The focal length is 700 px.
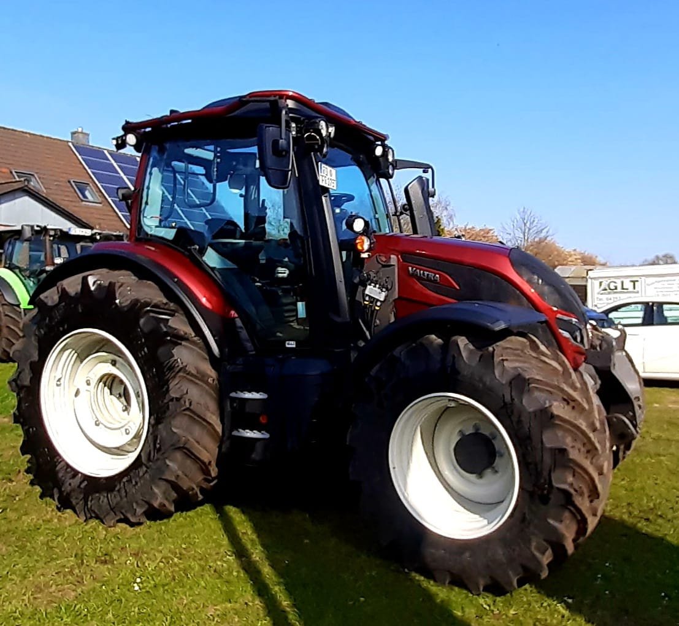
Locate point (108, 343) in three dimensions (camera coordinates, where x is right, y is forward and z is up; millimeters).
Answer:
(-1376, 4203, -185)

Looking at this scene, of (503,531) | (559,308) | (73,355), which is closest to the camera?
(503,531)

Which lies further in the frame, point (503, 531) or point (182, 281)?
point (182, 281)

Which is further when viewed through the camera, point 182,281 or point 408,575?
point 182,281

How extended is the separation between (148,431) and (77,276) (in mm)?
1065

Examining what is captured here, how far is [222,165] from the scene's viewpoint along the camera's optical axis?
13.9 ft

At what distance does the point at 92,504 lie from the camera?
390cm

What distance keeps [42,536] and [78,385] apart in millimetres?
958

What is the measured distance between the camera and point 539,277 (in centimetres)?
358

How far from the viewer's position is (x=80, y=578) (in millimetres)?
3240

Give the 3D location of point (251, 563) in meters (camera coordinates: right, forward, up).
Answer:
(-0.42, 3.40, -1.21)

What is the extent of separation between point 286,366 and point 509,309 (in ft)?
4.11

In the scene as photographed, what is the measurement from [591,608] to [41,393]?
3.21 meters

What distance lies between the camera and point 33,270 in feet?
37.2

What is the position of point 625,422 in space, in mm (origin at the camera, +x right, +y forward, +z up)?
(1575, 3875, -602)

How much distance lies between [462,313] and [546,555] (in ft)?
3.50

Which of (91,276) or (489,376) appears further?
(91,276)

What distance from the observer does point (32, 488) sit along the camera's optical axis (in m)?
4.54

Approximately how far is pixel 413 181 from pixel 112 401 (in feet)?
7.91

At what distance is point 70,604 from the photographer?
300 centimetres

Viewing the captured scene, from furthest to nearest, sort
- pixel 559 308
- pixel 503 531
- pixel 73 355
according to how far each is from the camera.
pixel 73 355
pixel 559 308
pixel 503 531

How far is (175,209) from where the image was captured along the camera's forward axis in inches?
172

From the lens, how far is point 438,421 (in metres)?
3.44
